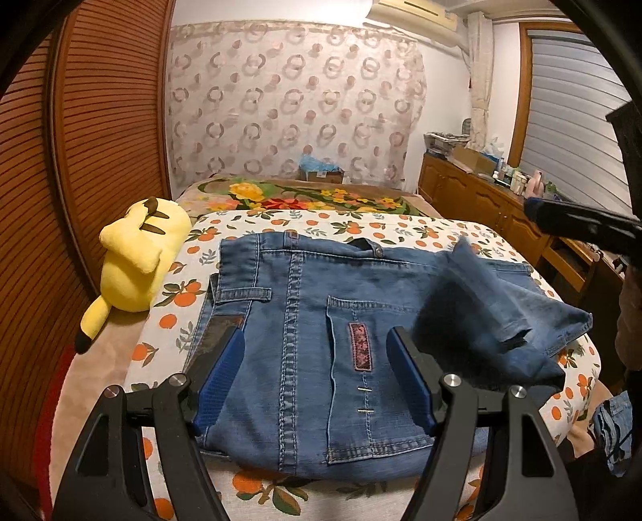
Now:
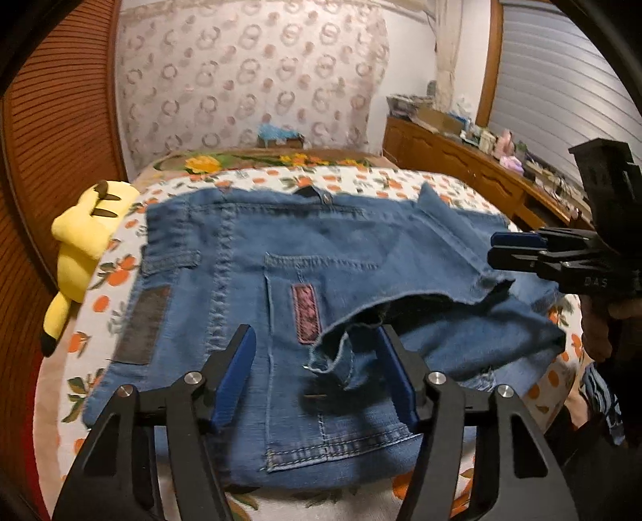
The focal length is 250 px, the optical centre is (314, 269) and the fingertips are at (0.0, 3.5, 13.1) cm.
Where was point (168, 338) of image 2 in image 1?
[244, 360]
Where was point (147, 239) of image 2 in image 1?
[218, 270]
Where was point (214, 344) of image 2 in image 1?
[287, 367]
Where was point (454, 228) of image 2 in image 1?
[483, 282]
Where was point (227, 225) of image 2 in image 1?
[296, 269]
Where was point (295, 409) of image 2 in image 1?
[350, 420]
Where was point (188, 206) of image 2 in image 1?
[260, 247]
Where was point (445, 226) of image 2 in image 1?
[474, 279]
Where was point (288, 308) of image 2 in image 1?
[346, 342]
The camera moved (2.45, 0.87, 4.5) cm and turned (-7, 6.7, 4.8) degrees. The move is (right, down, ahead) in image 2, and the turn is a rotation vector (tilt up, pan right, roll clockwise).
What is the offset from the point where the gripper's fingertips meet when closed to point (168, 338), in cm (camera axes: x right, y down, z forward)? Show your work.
Same point in image 1: (244, 360)
Lens distortion: too large to triangulate
Estimated depth ≈ 13.9 cm
Right of the camera ≈ -9.6 cm
Down from the camera ≈ 4.6 cm
Offset = (right, down, depth) - fingertips = (-9.6, 4.6, 13.9) - (0.0, 3.5, 13.1) = (-9.6, 1.1, 0.8) cm
If I closed now, would that point be between the fingertips? no
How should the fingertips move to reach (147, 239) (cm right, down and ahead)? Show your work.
Same point in image 1: (218, 270)
Lens distortion: too large to triangulate
Estimated depth ≈ 18.9 cm
Right of the camera ≈ -15.1 cm
Down from the camera ≈ -2.7 cm
Offset = (right, down, depth) - fingertips = (-15.1, -2.7, 18.9) - (0.0, 3.5, 13.1) = (-15.1, -6.2, 5.8) cm
If I closed now, would that point be between the fingertips? no
